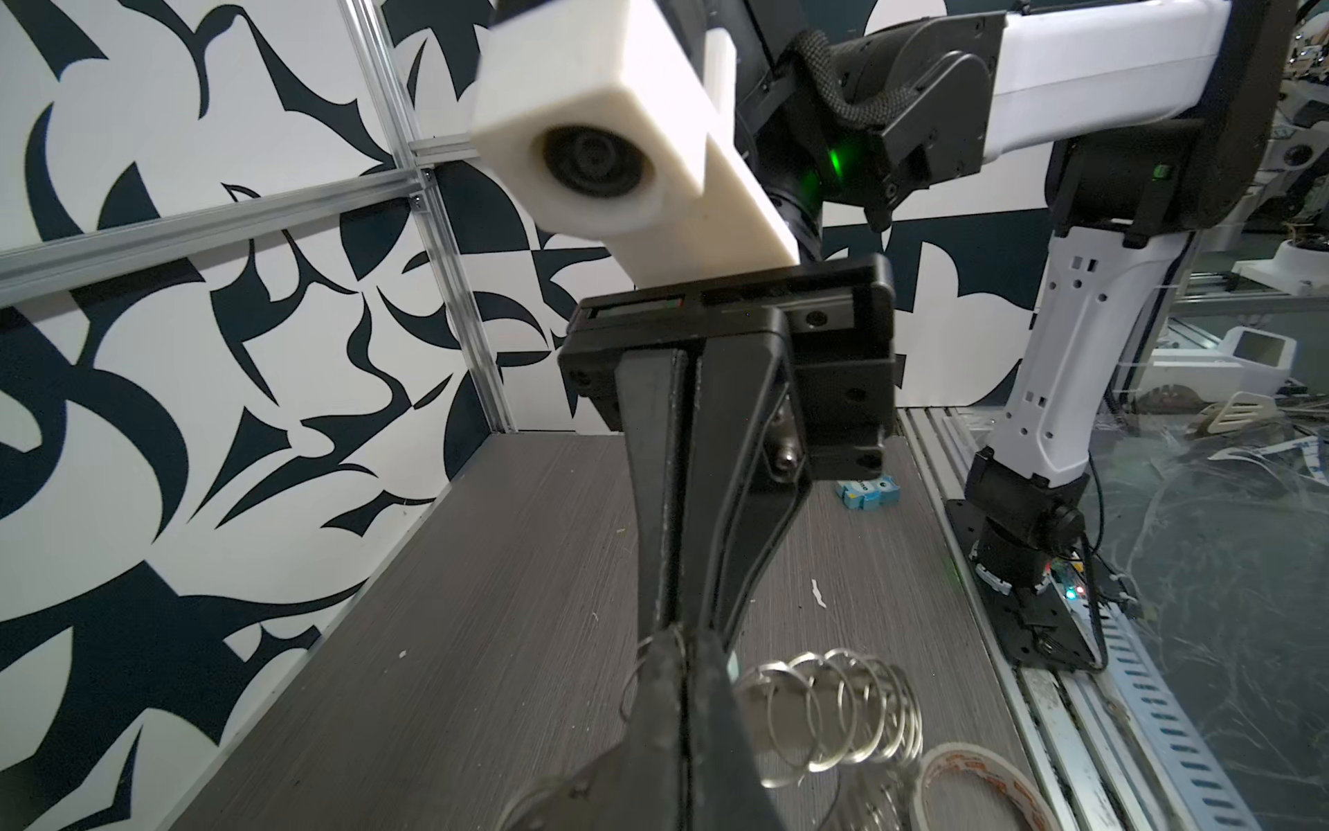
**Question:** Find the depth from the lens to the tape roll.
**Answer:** 34.9 cm

